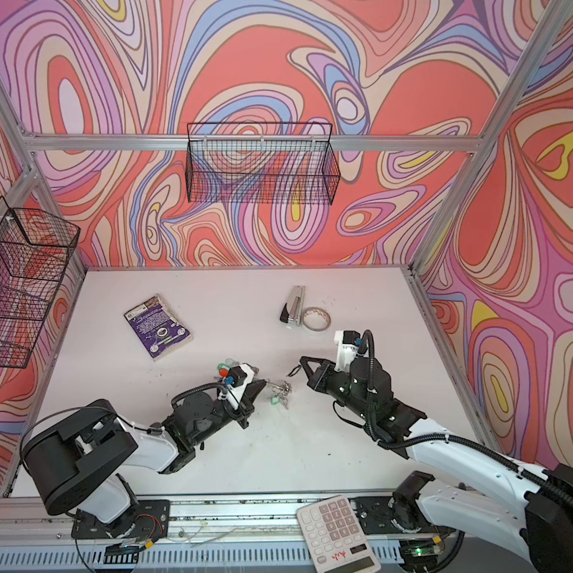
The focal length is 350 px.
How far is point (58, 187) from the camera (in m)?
1.024
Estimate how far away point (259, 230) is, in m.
1.183
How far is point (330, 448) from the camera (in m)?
0.848
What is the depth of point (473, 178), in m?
0.996
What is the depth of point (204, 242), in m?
1.206
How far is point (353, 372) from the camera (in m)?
0.635
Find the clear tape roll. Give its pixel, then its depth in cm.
(316, 320), 109.2 cm
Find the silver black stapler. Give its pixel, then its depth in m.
(291, 313), 1.083 m
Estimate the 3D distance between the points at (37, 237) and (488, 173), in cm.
126.4
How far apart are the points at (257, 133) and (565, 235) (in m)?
0.726
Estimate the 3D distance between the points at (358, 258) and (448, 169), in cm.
38.3
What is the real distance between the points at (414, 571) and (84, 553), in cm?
65.9
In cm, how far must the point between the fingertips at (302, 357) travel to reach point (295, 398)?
16.1
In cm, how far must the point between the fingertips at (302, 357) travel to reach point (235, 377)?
21.7
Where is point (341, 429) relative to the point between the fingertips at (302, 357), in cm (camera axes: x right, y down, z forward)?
10.7, 18.9, 5.1
